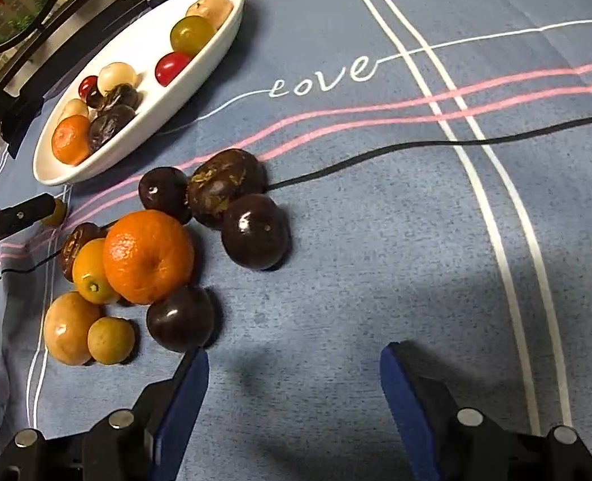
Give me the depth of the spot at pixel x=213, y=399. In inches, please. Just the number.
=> 5.4
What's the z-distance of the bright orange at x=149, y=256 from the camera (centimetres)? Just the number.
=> 14.5
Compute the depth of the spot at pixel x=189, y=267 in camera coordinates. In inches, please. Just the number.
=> 6.3
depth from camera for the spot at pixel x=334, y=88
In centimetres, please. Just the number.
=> 18.1
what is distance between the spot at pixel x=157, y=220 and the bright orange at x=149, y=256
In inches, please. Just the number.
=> 0.7
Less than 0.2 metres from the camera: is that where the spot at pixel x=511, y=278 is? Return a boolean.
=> True
